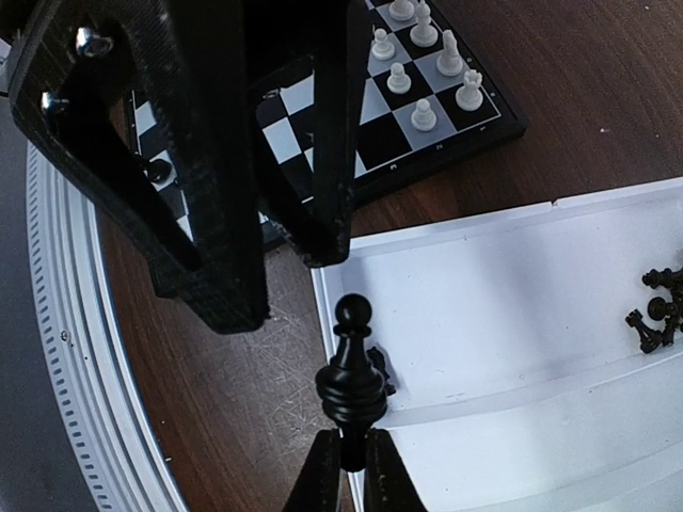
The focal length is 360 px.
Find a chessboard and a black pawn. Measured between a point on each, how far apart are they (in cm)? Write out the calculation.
Chessboard: pixel (397, 154), depth ≈ 21.7 cm
Black pawn: pixel (349, 384), depth ≈ 7.6 cm
Offset in the image plane ≈ 9.5 cm
Depth offset = 21.7 - 7.6 = 14.1 cm
Total distance = √(offset in the image plane² + depth offset²) = √(9.5² + 14.1²) = 17.0 cm
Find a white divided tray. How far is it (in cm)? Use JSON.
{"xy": [529, 405], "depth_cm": 19.1}
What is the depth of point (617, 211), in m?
0.195
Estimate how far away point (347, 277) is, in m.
0.226
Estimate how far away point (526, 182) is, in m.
0.214
